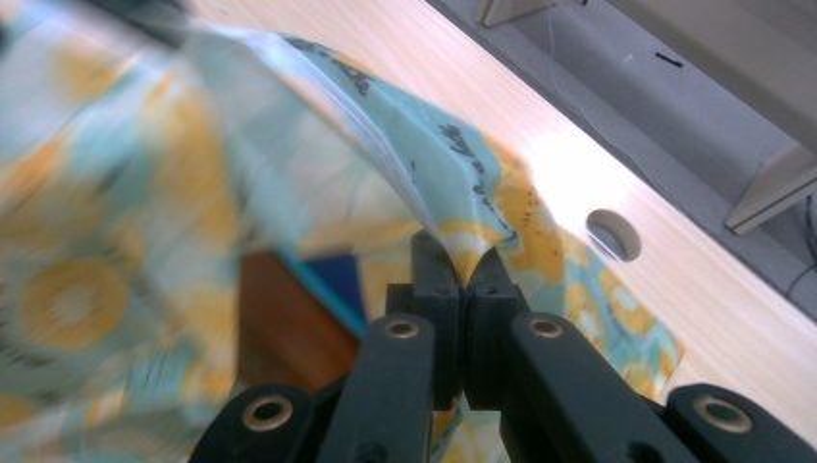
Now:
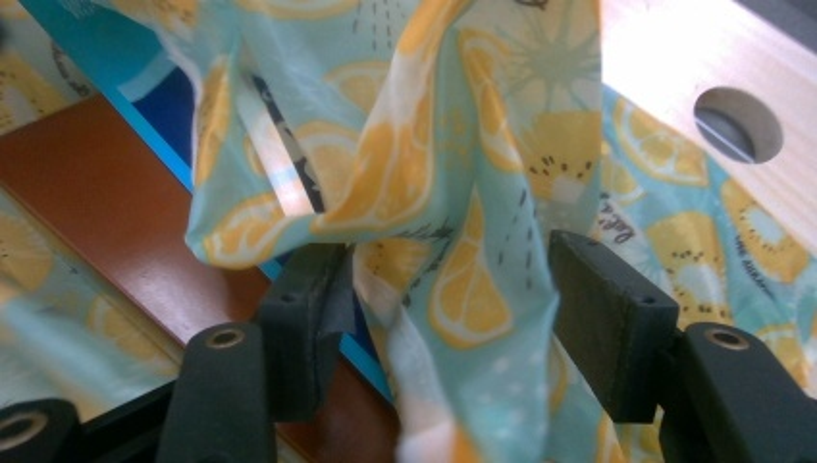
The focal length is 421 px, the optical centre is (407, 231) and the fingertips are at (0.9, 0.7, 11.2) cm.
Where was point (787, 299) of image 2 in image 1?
[640, 345]
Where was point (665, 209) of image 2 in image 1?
[565, 279]
